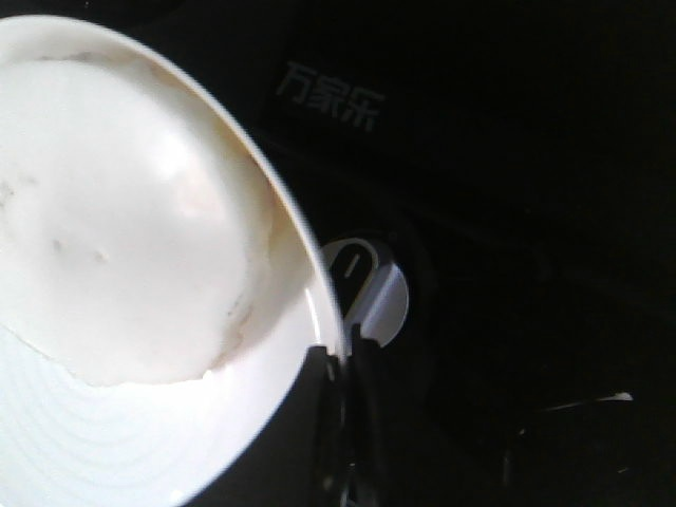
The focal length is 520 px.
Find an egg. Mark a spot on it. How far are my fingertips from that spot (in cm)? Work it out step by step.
Where the fingertips would meet: at (348, 383), depth ≈ 11.7 cm
Egg: at (134, 201), depth ≈ 11.5 cm
Forward = object depth - fingertip depth = 11.5 - 11.7 = -0.2 cm
Right of the fingertips ≈ -4.7 cm
Down from the fingertips ≈ -4.1 cm
Straight-line distance = √(forward² + right² + down²) = √((-0.2)² + (-4.7)² + (-4.1)²) = 6.2 cm
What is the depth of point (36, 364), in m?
0.149
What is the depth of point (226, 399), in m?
0.136
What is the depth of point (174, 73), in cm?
11.6
